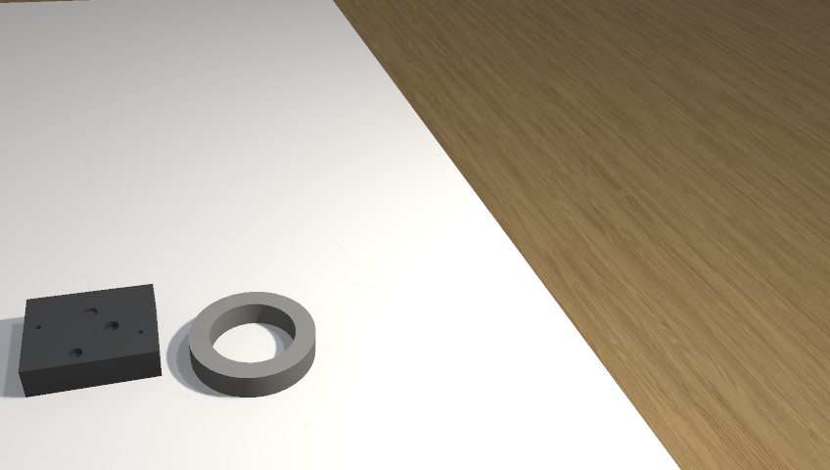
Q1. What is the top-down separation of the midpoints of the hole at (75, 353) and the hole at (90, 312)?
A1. roughly 51 millimeters

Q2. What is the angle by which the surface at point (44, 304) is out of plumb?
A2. roughly 90 deg

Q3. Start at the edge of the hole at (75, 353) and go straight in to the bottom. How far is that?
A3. roughly 6 millimeters

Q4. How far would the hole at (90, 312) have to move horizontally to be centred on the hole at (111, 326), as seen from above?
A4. roughly 28 millimeters

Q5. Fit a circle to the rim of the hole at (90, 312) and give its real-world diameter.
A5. roughly 12 millimeters

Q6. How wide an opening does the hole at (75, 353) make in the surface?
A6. roughly 12 millimeters

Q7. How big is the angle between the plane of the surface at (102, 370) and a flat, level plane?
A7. roughly 90 deg

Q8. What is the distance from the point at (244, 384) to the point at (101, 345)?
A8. roughly 126 millimeters

